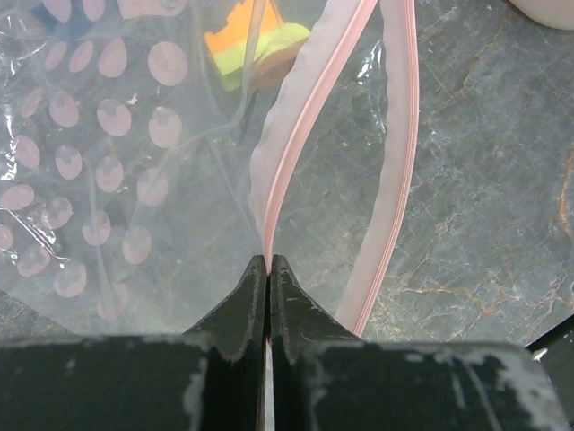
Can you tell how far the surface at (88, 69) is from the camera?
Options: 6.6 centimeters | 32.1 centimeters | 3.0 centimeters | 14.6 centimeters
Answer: 32.1 centimeters
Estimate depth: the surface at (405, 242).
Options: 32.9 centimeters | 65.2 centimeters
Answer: 32.9 centimeters
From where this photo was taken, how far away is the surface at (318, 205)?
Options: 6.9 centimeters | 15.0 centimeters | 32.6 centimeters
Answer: 32.6 centimeters
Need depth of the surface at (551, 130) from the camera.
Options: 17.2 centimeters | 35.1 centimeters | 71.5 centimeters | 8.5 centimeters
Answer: 35.1 centimeters
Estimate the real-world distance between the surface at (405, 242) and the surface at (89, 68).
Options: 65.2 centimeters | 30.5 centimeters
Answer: 30.5 centimeters
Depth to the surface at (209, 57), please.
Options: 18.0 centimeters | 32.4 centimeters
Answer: 32.4 centimeters
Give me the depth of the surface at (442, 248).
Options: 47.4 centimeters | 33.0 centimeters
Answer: 33.0 centimeters
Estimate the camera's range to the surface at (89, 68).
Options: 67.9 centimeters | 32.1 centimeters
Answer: 32.1 centimeters
